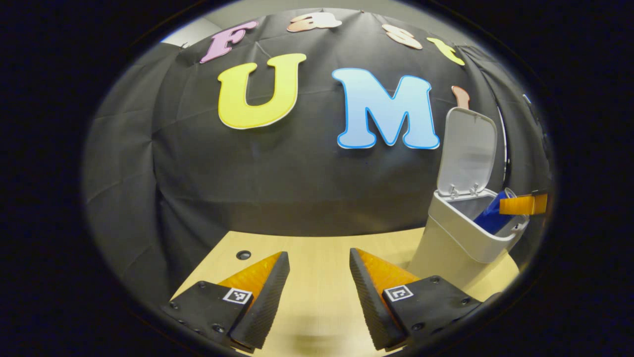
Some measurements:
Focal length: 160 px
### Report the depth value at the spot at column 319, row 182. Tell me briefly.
46.6 cm from the camera.

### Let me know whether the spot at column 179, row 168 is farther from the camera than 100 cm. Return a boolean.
False

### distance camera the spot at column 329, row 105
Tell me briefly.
38.8 cm or so.

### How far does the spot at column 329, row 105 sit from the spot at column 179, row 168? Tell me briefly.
It's about 60.7 cm.

